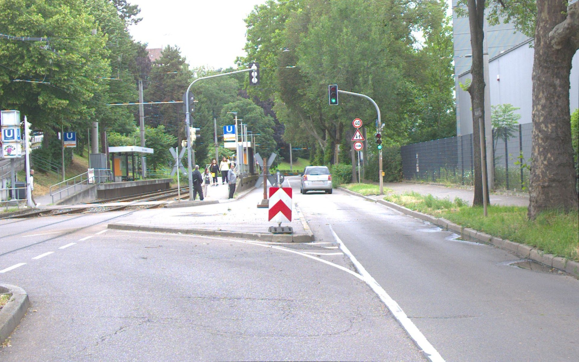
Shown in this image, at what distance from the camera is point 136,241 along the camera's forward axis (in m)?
21.7

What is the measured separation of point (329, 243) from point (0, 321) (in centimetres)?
1222

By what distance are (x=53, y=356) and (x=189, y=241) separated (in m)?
13.0

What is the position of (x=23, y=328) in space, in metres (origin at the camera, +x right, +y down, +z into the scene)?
(-2.45, 1.39, 9.58)

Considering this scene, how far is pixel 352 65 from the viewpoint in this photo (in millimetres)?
66247

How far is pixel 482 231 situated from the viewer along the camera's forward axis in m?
23.0

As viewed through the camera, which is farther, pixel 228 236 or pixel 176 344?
pixel 228 236

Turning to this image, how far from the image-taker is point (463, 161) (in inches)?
2084

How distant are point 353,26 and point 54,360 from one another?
6025 centimetres

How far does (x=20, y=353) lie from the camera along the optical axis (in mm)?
8378

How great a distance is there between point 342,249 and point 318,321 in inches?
376

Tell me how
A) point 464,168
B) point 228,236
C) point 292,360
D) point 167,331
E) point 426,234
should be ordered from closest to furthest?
point 292,360 < point 167,331 < point 228,236 < point 426,234 < point 464,168

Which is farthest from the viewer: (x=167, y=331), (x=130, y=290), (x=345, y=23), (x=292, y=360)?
(x=345, y=23)

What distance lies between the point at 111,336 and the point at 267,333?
1.43 metres

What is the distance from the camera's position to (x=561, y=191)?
62.6 ft

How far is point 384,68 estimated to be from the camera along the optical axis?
219ft

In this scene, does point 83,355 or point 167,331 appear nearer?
point 83,355

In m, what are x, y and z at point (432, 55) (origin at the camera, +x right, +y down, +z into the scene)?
(10.35, -8.68, 73.83)

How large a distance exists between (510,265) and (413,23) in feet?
187

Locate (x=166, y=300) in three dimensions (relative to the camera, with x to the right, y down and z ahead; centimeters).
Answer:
(-139, 140, 1191)

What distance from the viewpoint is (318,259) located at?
17412 mm

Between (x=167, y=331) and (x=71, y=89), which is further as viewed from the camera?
(x=71, y=89)

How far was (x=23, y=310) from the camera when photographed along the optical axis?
10.0m
